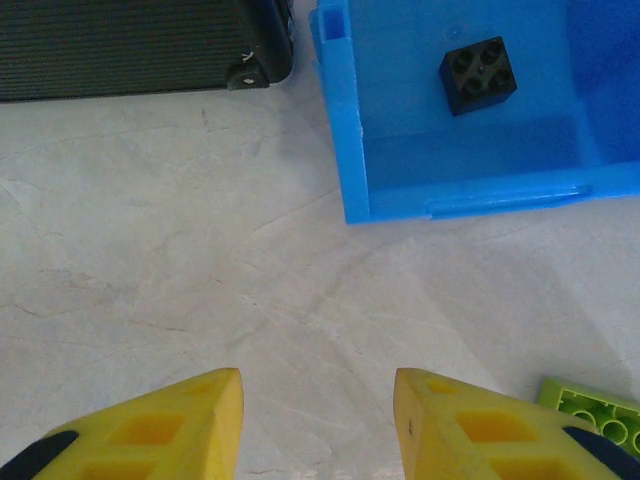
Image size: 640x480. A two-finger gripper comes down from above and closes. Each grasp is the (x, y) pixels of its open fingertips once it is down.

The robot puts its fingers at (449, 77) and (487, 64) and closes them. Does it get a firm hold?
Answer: No

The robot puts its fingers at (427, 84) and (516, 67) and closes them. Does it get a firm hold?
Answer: Yes

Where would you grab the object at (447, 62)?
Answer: [[426, 97], [519, 67]]

